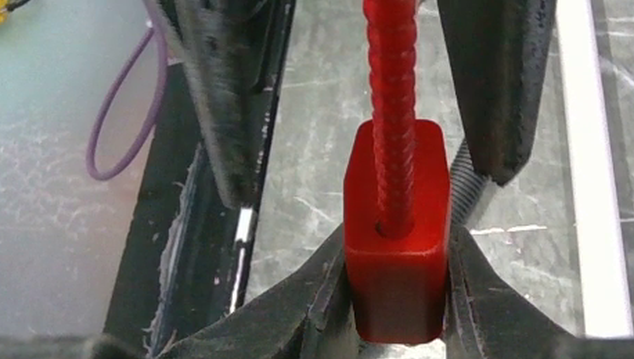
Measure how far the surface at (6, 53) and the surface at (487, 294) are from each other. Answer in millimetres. Approximately 784 millimetres.
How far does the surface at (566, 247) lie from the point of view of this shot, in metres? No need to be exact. Approximately 0.35 metres.
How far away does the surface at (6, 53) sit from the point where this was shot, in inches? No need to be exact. Approximately 30 inches.
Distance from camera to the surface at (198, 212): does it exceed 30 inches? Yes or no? No.
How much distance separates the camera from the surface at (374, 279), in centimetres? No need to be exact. Approximately 11 centimetres.
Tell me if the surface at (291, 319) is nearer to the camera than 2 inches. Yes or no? No.
